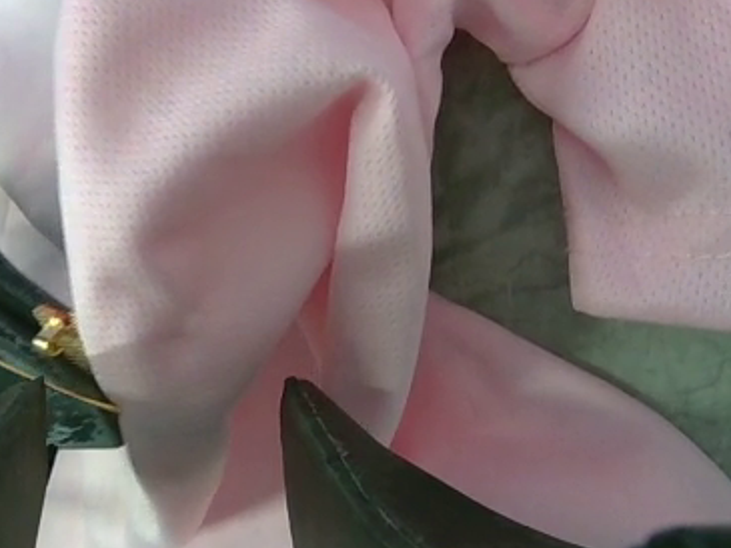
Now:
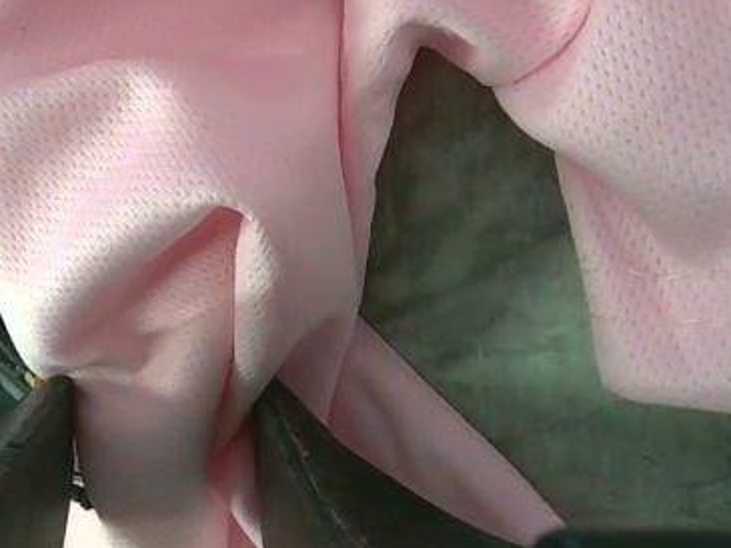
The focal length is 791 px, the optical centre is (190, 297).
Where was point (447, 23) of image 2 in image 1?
[497, 5]
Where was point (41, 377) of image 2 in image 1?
moved
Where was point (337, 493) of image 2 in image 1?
on the gripper
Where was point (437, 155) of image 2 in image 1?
[480, 122]
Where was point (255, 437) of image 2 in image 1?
moved
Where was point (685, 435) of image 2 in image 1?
[683, 348]
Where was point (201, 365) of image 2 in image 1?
[274, 286]
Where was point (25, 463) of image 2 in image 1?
on the gripper
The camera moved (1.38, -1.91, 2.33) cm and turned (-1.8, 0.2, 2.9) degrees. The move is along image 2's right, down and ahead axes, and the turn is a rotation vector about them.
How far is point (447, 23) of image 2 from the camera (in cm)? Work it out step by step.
Match in image 1: (497, 5)
Lens distortion: small
Without the rotation = (497, 5) rotated by (1.8, -0.2, -2.9) degrees = (482, -39)
Shift in y = -39 − 23 = -62 px
Pixels from centre = -39 − 297 = -336 px
Depth = (focal length × move down − pixels from centre × move ahead) / shift = (791 × (-1.91) − (-336) × 2.33) / (-62) = (-1510.81 − (-782.88)) / (-62) = -727.93 / (-62) = 11.7 cm
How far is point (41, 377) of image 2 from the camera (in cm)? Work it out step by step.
Match in image 1: it moved, so can't triangulate
Depth by eye ≈ 14.3 cm
